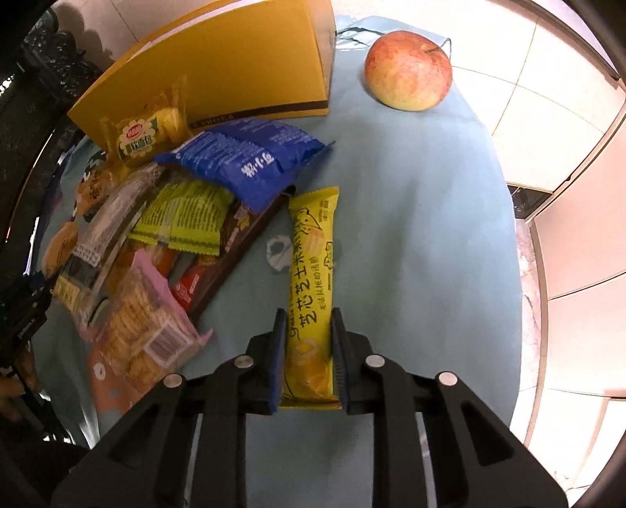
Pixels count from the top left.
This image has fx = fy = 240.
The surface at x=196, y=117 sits 20 cm from the camera.
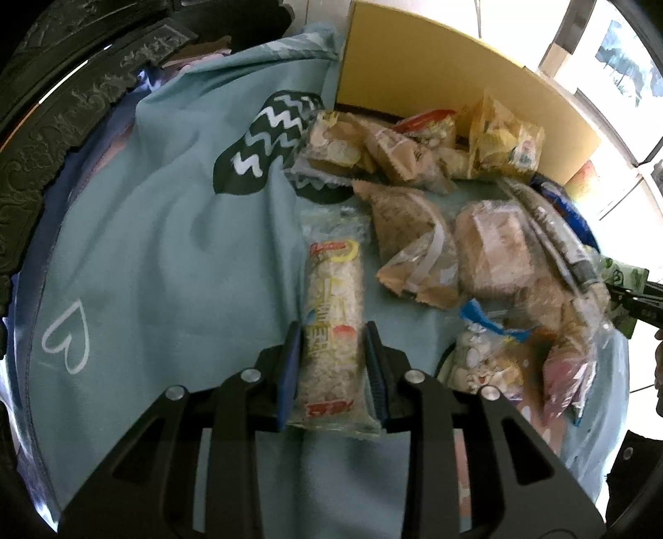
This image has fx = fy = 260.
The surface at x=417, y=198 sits 14 cm from the camera.
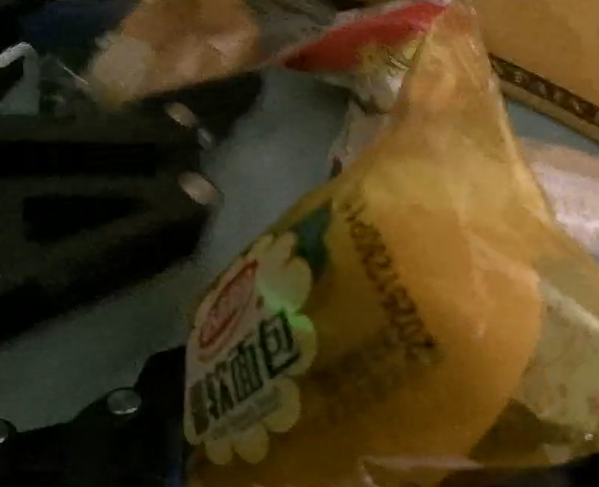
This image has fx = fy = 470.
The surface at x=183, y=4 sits 14 cm from the camera.
